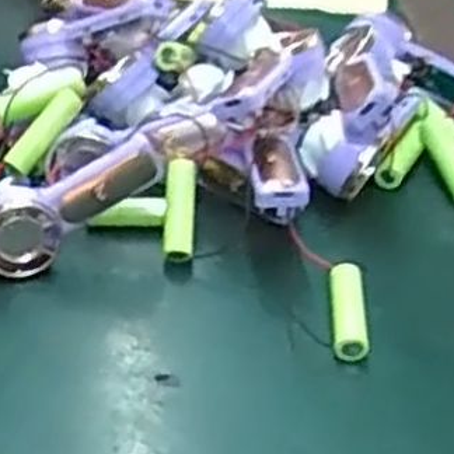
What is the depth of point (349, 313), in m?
0.45
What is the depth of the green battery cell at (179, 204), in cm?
48.8
